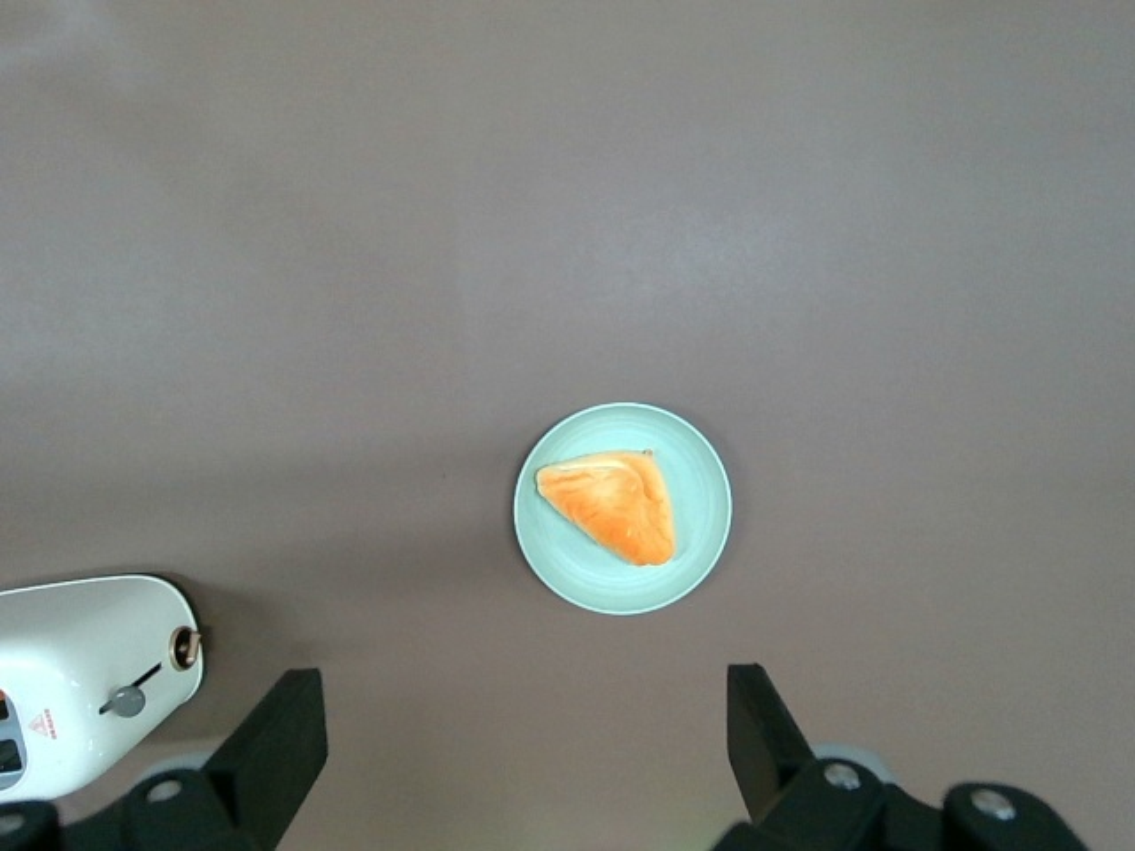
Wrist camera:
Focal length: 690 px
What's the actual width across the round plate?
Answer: ~20.0 centimeters
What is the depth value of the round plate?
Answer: ~64.5 centimeters
